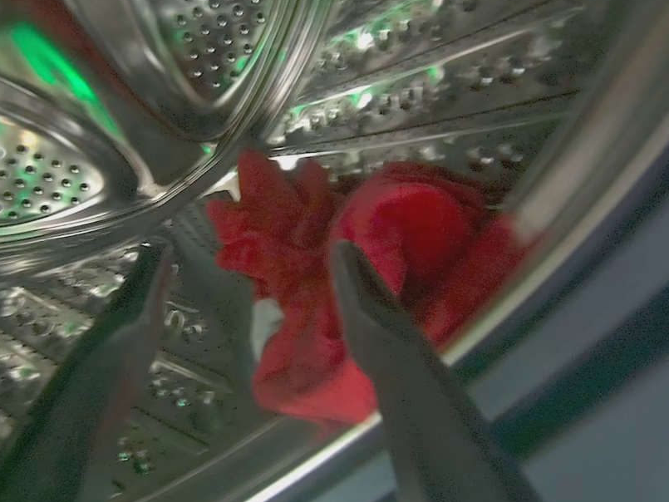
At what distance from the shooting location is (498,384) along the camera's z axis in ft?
0.483

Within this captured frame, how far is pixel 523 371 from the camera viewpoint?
0.144 metres

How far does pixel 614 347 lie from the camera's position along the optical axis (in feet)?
0.430

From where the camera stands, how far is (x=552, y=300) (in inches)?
5.59

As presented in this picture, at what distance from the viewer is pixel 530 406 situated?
0.469 feet
